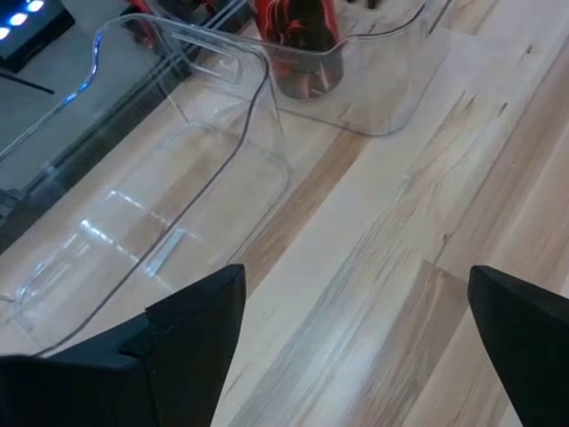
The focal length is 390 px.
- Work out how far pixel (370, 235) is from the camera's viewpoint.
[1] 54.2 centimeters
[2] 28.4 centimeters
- 2
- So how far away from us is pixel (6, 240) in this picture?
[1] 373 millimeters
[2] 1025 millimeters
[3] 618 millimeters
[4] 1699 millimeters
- 1
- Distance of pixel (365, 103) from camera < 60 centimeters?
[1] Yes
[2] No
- 1
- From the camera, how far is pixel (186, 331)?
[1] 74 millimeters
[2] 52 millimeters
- 1
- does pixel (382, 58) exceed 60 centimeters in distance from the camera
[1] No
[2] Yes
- 1
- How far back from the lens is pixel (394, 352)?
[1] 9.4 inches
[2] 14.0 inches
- 1
